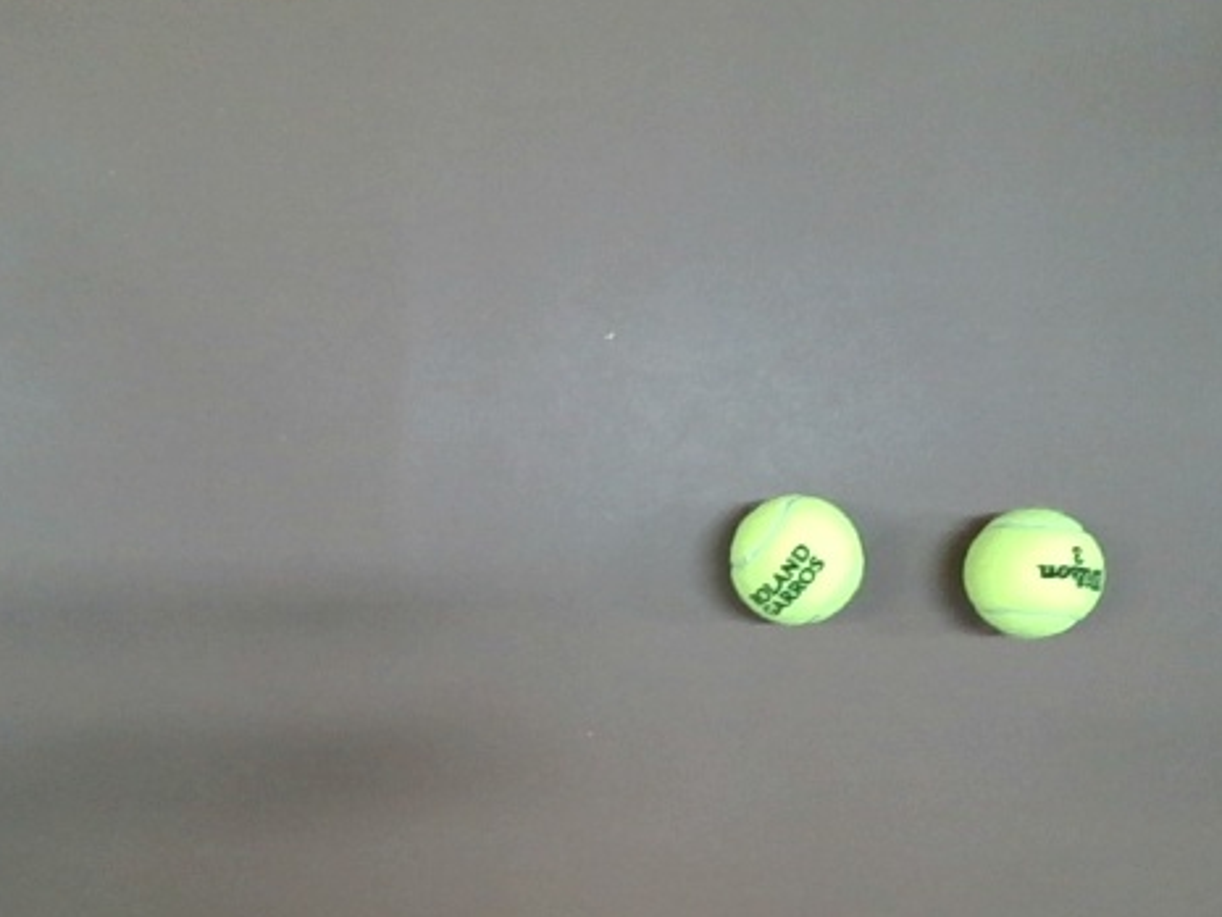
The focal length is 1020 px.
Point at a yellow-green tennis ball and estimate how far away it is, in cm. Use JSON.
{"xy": [797, 553], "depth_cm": 51.0}
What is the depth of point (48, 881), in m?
0.562
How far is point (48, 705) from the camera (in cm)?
55.3
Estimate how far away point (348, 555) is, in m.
0.554
